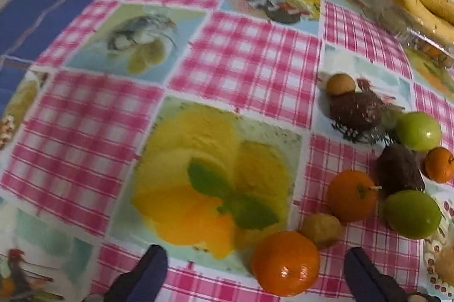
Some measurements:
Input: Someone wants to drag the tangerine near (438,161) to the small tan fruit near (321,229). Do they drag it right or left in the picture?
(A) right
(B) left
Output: (B) left
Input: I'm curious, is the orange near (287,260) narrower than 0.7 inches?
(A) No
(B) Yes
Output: (A) No
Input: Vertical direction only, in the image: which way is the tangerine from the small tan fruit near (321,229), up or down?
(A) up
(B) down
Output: (A) up
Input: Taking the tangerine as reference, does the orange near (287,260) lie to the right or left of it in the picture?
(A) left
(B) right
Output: (A) left
